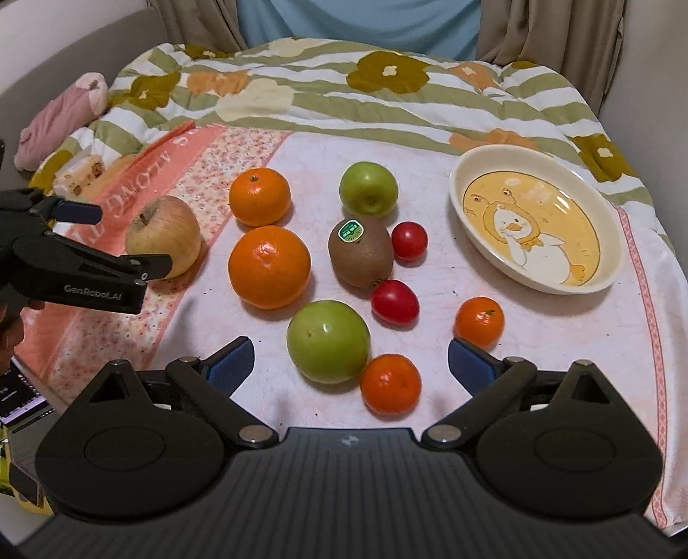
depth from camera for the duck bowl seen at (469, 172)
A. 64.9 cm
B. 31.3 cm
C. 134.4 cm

B.

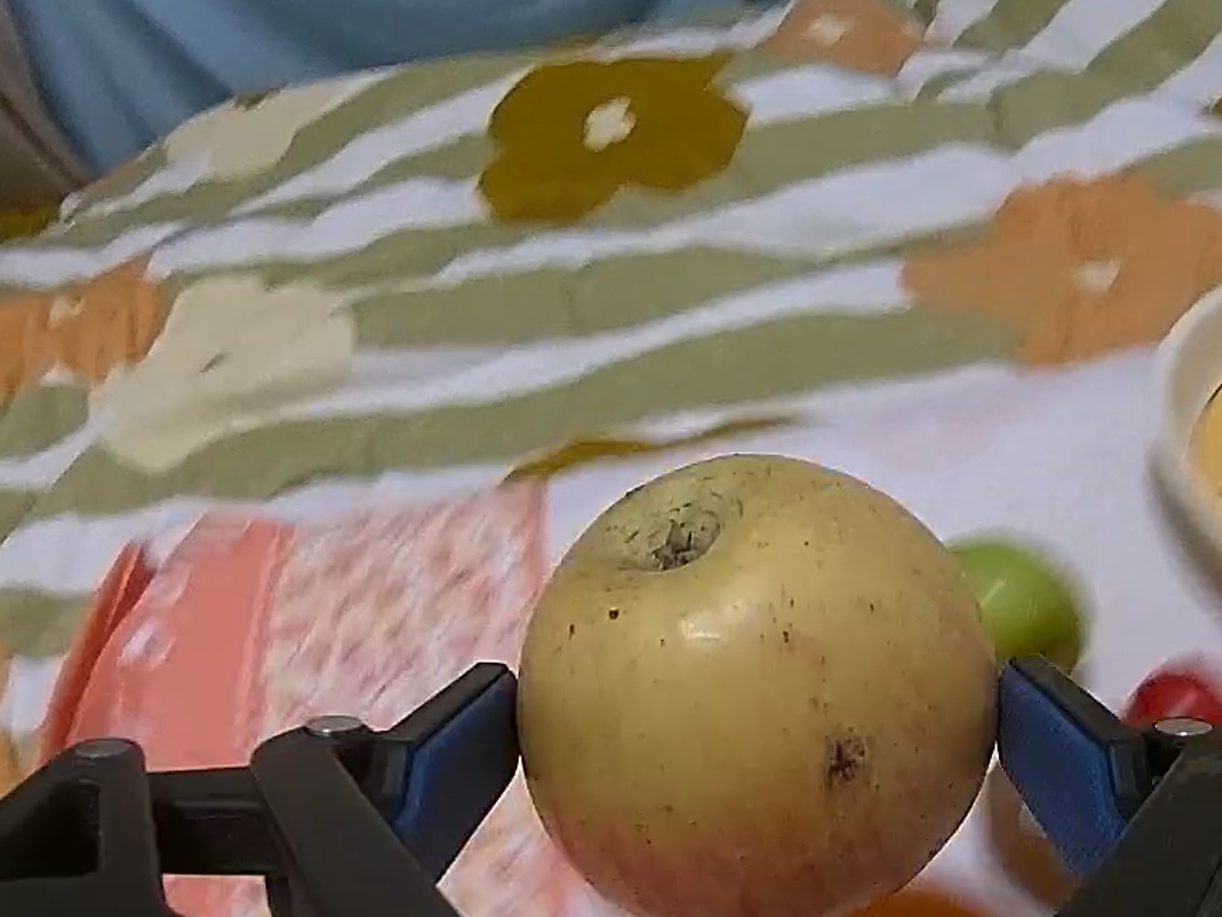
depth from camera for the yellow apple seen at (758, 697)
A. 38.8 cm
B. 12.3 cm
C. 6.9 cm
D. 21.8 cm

B.

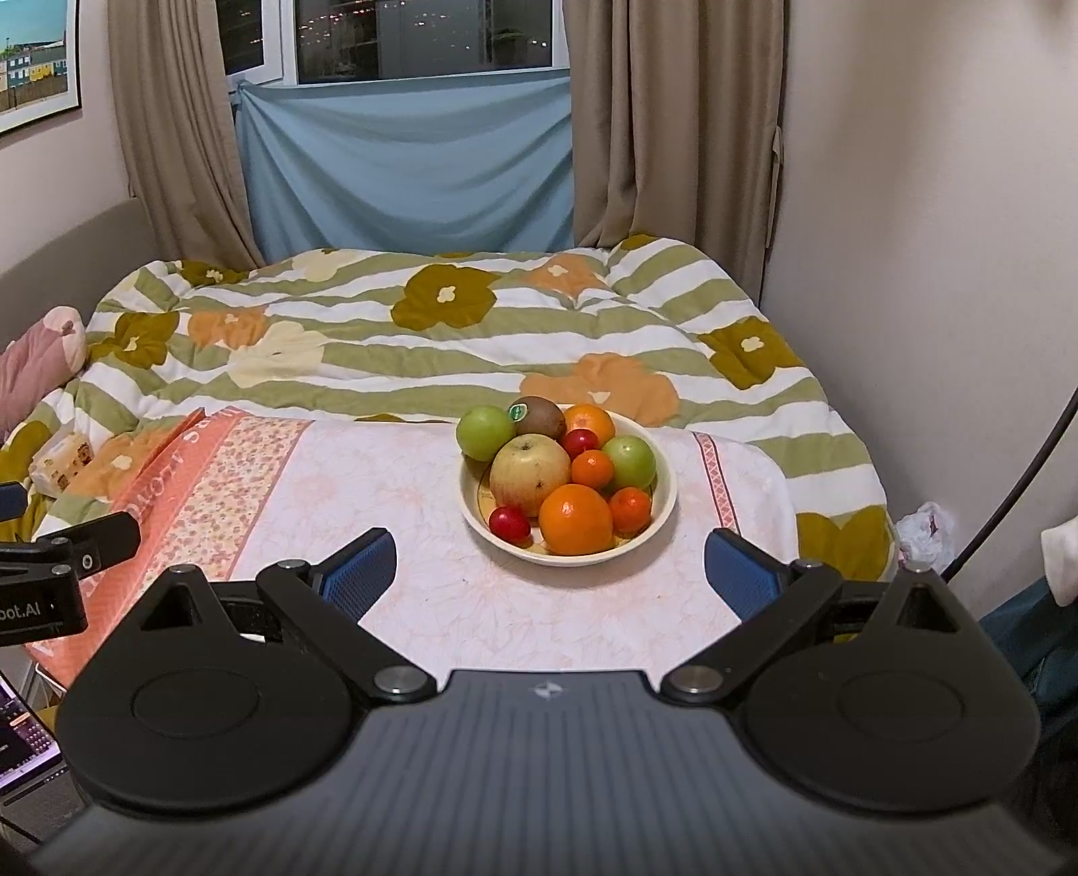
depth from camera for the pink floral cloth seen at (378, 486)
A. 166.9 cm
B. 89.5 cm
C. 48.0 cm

C.

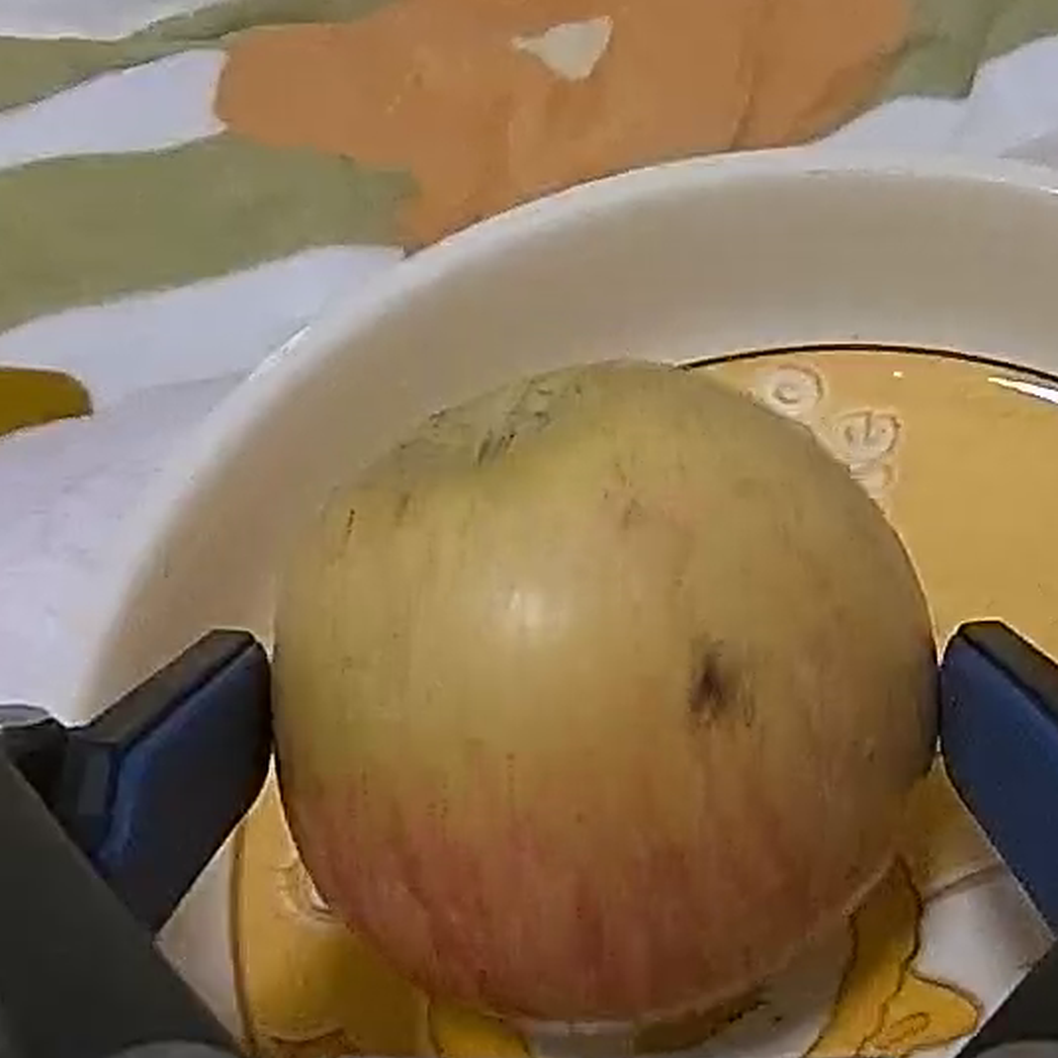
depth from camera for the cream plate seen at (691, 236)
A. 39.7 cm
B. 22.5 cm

B.

